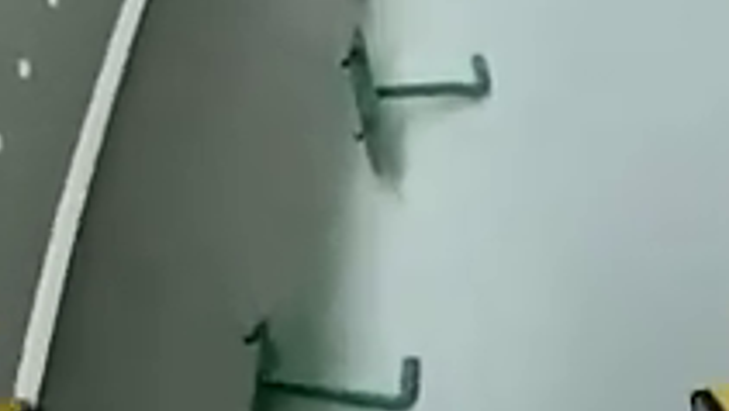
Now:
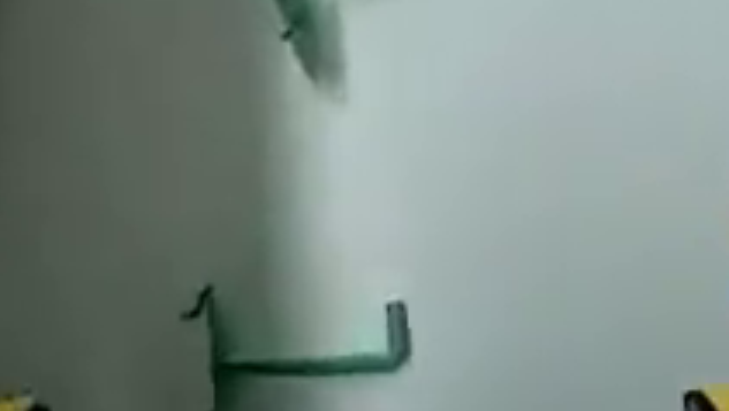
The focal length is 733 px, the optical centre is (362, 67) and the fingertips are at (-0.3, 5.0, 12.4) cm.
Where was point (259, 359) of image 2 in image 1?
[297, 382]
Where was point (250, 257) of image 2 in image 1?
[304, 305]
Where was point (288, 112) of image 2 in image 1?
[352, 197]
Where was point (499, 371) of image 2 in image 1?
out of view
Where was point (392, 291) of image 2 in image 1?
[412, 348]
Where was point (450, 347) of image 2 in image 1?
[459, 398]
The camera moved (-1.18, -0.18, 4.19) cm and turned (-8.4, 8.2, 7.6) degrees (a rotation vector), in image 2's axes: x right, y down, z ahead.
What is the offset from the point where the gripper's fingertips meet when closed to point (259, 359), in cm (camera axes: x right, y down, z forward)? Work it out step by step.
Same point in image 1: (297, 382)
Lens distortion: too large to triangulate
Depth ~ 14.8 cm
Right of the camera ~ -2.2 cm
Down from the camera ~ 6.3 cm
Offset = (right, down, depth) - fingertips = (-2.2, 6.3, 14.8) - (-0.3, 5.0, 12.4) = (-1.9, 1.3, 2.4) cm
Is that point where the fingertips would close? no
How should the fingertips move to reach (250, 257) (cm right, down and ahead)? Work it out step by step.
Same point in image 1: (304, 305)
Lens distortion: too large to triangulate
Depth ~ 15.8 cm
Right of the camera = (x - centre x) * depth / focal length = (250 - 362) * 15.8 / 733 = -2.4 cm
Down from the camera = (y - centre y) * depth / focal length = (257 - 67) * 15.8 / 733 = 4.1 cm
Offset = (right, down, depth) - fingertips = (-2.4, 4.1, 15.8) - (-0.3, 5.0, 12.4) = (-2.1, -0.9, 3.4) cm
Is that point where the fingertips would close? no
